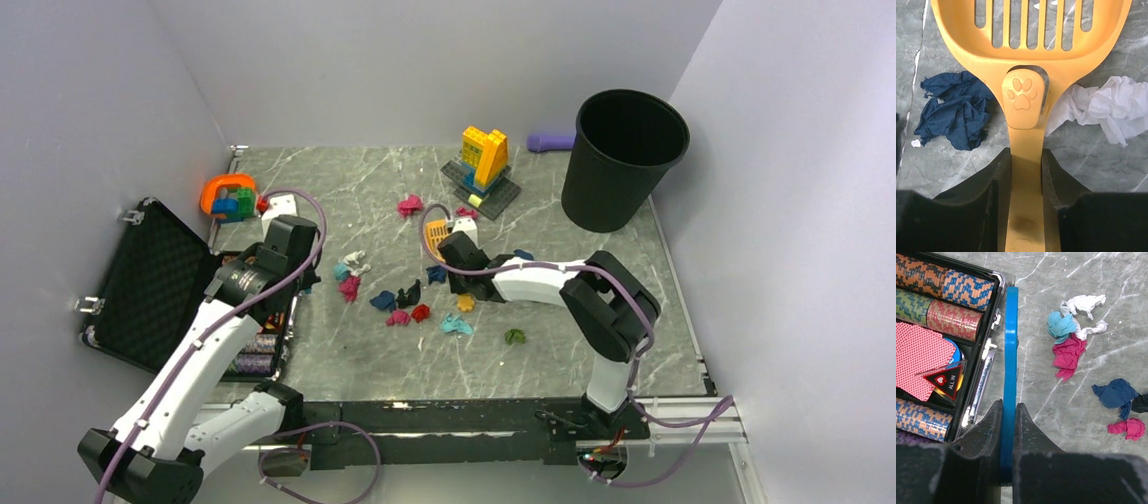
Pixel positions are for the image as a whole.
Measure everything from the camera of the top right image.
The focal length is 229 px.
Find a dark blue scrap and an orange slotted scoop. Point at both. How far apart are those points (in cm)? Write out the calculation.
Dark blue scrap: pixel (953, 112), depth ≈ 13.4 cm
Orange slotted scoop: pixel (1021, 100), depth ≈ 11.4 cm
Offset in the image plane ≈ 4.2 cm
Depth offset = 13.4 - 11.4 = 2.0 cm
Straight-line distance = √(offset in the image plane² + depth offset²) = √(4.2² + 2.0²) = 4.7 cm
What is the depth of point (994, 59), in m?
0.12
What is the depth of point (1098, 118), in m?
0.14
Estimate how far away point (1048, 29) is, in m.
0.14
